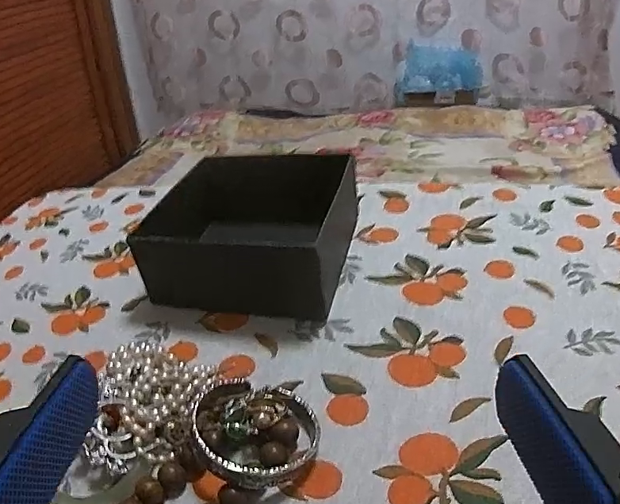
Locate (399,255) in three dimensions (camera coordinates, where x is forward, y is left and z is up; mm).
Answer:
(346, -64, -3)

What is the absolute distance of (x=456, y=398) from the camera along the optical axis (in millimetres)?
237

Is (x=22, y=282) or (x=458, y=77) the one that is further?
(x=458, y=77)

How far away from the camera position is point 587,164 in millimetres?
1075

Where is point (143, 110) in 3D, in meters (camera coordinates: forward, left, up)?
(2.356, 0.865, 0.726)

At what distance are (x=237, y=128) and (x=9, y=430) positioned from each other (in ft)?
4.849

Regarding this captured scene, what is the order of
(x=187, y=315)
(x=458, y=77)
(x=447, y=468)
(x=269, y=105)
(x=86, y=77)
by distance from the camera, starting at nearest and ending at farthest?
(x=447, y=468) → (x=187, y=315) → (x=86, y=77) → (x=458, y=77) → (x=269, y=105)

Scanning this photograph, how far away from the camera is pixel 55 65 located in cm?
112.9

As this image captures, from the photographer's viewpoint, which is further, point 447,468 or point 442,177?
point 442,177

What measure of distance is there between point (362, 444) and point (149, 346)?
146 millimetres

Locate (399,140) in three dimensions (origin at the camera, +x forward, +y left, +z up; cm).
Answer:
(131.7, -24.9, 30.6)

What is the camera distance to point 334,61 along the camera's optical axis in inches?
81.85

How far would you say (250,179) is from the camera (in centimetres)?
39.4

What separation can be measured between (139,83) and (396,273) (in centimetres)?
232.2

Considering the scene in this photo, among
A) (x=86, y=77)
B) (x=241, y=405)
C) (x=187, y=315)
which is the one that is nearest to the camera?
(x=241, y=405)

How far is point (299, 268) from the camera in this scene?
0.277 meters

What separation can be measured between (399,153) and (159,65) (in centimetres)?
154.5

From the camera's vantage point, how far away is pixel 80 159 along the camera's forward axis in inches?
50.06

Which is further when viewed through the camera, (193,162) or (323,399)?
(193,162)

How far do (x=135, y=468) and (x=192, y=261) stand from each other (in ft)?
0.429

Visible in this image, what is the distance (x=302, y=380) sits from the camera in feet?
0.860

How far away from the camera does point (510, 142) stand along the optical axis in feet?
4.034
